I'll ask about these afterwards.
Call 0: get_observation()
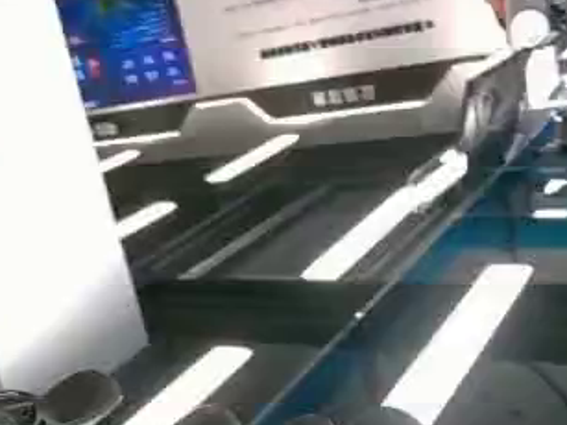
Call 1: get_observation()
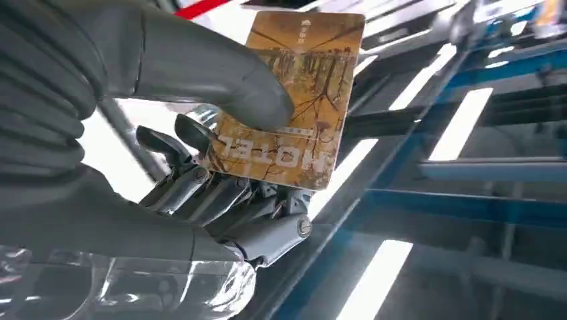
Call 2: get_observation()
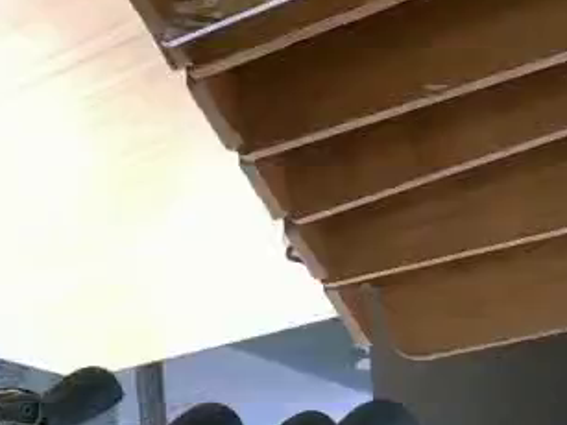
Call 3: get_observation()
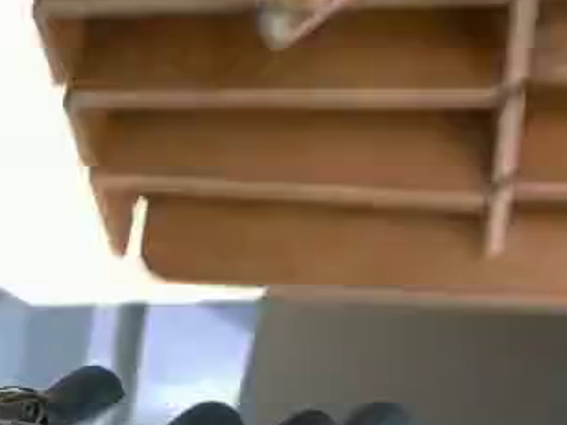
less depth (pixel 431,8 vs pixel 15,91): Pixel 431,8
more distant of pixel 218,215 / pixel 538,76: Pixel 218,215
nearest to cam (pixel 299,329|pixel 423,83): Pixel 423,83
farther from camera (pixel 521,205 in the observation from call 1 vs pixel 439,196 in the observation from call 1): Pixel 439,196 in the observation from call 1
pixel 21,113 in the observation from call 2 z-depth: 0.33 meters
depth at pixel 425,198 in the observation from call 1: 2.17 meters
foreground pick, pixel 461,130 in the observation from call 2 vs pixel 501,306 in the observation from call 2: Pixel 461,130 in the observation from call 2
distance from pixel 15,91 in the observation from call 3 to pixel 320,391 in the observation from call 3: 0.22 meters
